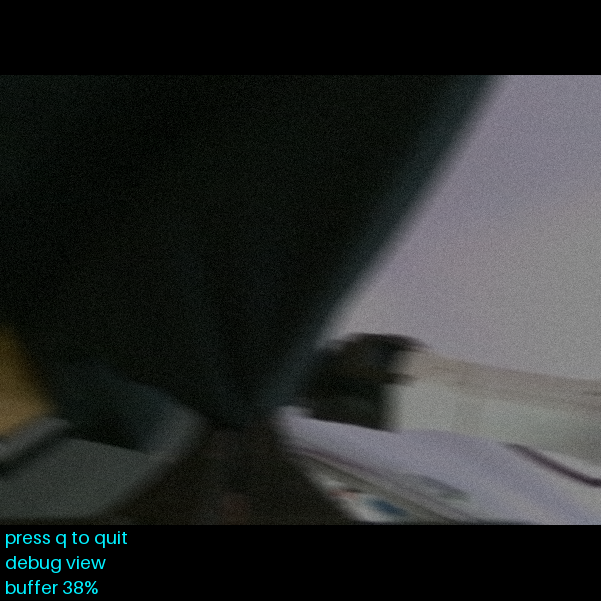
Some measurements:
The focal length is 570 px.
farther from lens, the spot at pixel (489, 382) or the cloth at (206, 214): The spot at pixel (489, 382).
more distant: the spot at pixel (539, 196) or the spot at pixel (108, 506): The spot at pixel (539, 196).
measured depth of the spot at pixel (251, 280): 6.4 inches.
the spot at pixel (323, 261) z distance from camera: 6.6 inches.
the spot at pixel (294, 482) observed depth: 3.5 inches.
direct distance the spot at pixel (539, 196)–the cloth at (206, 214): 26.1 inches.
